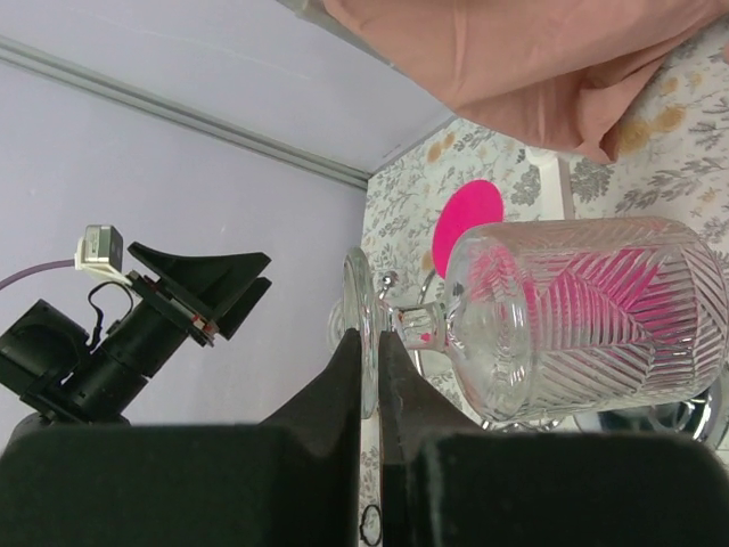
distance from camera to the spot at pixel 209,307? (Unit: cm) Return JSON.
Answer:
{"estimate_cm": 45.7}
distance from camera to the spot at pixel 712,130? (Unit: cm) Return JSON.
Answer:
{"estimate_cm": 45.0}
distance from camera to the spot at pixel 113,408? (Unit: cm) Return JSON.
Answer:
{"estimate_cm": 45.2}
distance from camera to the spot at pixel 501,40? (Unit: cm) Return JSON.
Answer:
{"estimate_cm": 42.9}
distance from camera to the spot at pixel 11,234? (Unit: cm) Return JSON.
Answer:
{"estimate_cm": 77.3}
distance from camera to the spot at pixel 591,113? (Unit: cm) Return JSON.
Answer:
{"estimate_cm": 52.5}
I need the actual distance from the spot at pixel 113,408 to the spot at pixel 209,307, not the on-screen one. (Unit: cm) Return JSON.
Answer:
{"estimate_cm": 12.7}
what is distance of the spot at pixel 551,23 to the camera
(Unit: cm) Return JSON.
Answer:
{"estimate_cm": 41.9}
